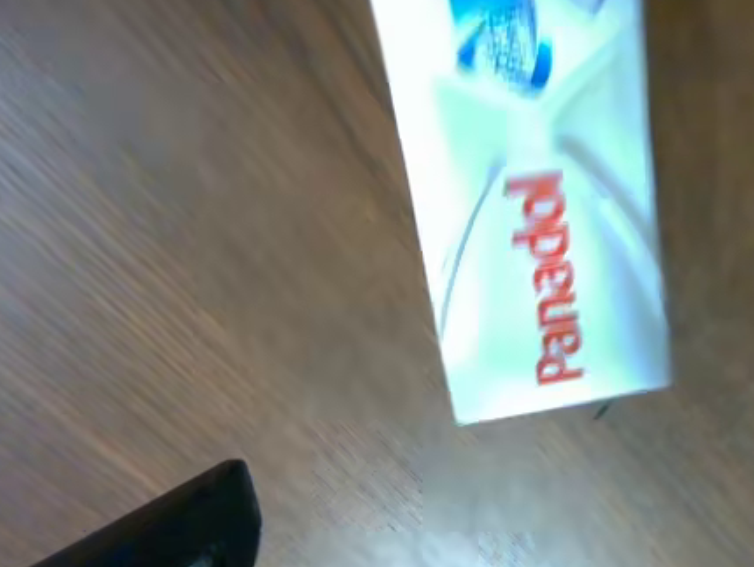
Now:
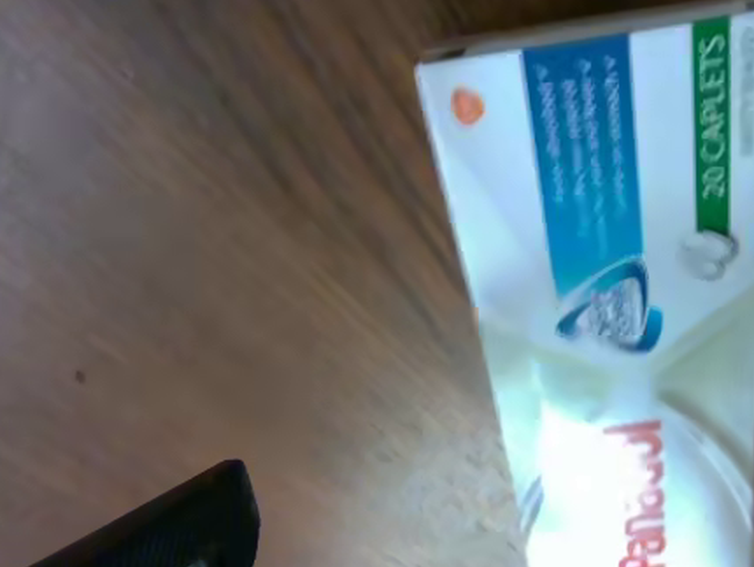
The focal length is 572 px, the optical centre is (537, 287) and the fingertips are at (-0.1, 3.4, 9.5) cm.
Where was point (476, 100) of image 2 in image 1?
out of view
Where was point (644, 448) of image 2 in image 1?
[548, 207]
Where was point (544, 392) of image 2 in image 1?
[448, 134]
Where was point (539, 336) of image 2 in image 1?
[439, 68]
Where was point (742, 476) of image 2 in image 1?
[644, 248]
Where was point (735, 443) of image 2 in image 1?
[632, 200]
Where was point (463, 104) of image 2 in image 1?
out of view
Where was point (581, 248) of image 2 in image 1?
out of view
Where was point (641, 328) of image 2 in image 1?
[534, 63]
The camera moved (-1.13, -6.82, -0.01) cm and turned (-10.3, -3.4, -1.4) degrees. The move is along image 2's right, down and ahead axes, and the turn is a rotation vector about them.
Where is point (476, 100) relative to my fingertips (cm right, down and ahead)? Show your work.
Match in image 1: out of view, so can't triangulate
Depth ≈ 8.1 cm
Right of the camera = (x - centre x) · depth / focal length = (476 - 537) · 8.1 / 572 = -0.9 cm
Down from the camera = (y - centre y) · depth / focal length = (100 - 287) · 8.1 / 572 = -2.6 cm
Offset = (right, down, depth) - fingertips = (-0.9, -2.6, 8.1) - (-0.1, 3.4, 9.5) = (-0.8, -6.0, -1.4) cm
Is that point where the fingertips would close? no
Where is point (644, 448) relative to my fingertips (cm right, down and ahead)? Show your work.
Match in image 1: (548, 207)
Lens distortion: small
With the camera's turn undone = (548, 207) rotated by (10.3, 3.4, 1.4) degrees = (587, 99)
Disparity in y = 99 - 448 = -349 px
Pixels from centre = 99 - 287 = -188 px
Depth = (focal length · move down - pixels from centre · move ahead) / disparity = (572 · (-6.82) - (-188) · (-0.01)) / (-349) = (-3901.04 - 1.88) / (-349) = -3902.92 / (-349) = 11.2 cm
Right of the camera = (x - centre x) · depth / focal length = (644 - 537) · 11.2 / 572 = 2.1 cm
Down from the camera = (y - centre y) · depth / focal length = (448 - 287) · 11.2 / 572 = 3.2 cm
Offset = (right, down, depth) - fingertips = (2.1, 3.2, 11.2) - (-0.1, 3.4, 9.5) = (2.2, -0.2, 1.7) cm
Is that point where the fingertips would close? no
